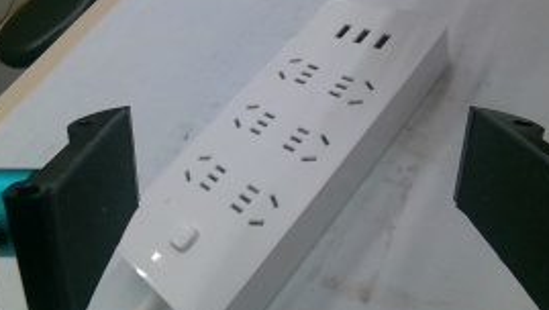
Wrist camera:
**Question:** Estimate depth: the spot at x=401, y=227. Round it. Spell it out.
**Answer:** twenty-two centimetres

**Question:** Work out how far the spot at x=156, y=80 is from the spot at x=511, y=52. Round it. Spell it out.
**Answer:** twenty-six centimetres

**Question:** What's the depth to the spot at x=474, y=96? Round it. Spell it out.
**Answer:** twenty-six centimetres

